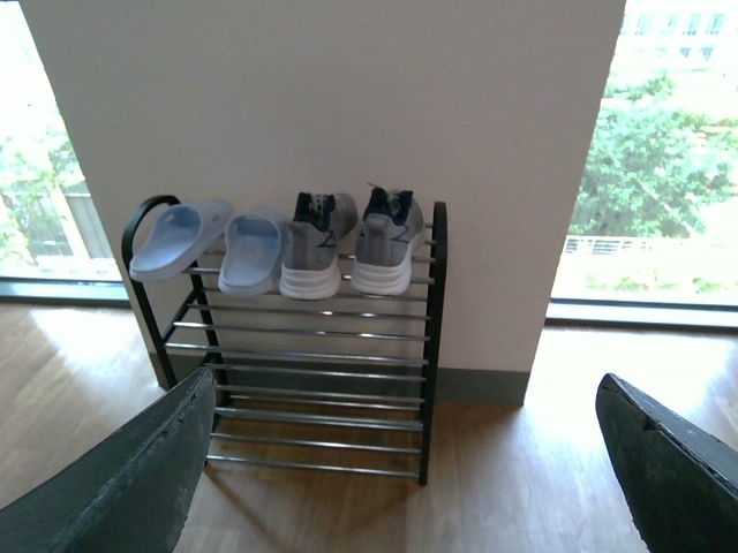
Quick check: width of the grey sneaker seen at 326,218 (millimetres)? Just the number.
69
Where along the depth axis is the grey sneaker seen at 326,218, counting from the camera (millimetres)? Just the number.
631
